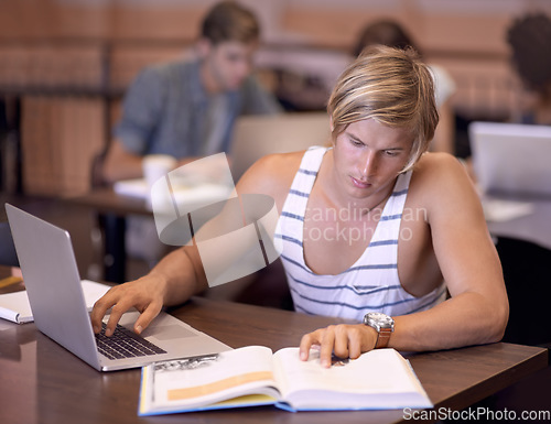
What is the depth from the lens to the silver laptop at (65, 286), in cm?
133.5
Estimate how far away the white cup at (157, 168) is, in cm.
282.6
